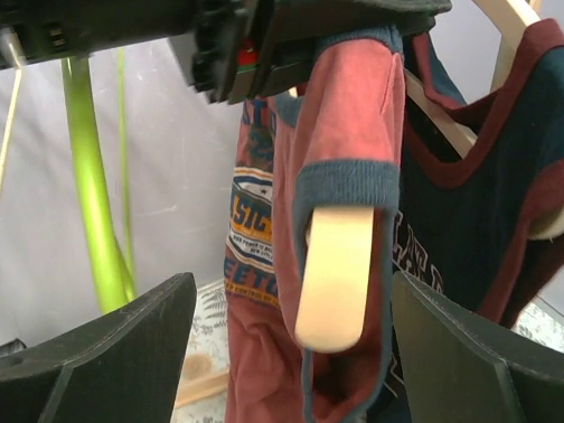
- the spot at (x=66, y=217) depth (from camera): 608 mm
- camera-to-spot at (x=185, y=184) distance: 658 mm
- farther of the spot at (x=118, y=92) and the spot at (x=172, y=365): the spot at (x=118, y=92)
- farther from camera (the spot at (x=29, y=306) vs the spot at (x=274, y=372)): the spot at (x=29, y=306)
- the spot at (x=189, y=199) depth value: 678 mm
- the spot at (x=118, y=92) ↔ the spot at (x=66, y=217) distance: 191 mm
